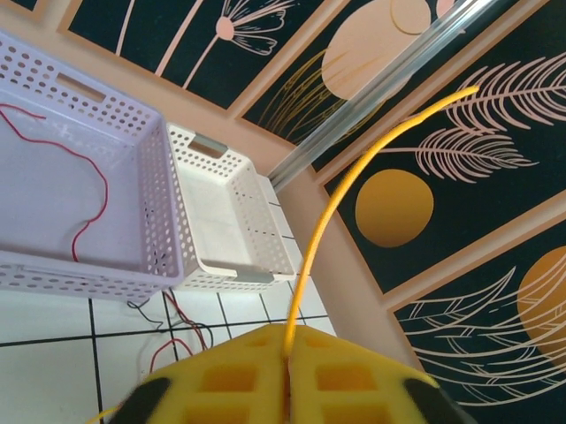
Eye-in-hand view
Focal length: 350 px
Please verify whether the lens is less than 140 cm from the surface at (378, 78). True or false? True
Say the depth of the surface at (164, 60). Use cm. ~59.1 cm
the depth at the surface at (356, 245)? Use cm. ~81.7 cm
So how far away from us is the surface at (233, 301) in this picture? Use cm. ~58.0 cm
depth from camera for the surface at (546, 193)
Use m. ~0.605 m
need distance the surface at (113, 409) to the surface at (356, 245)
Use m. ~0.591 m
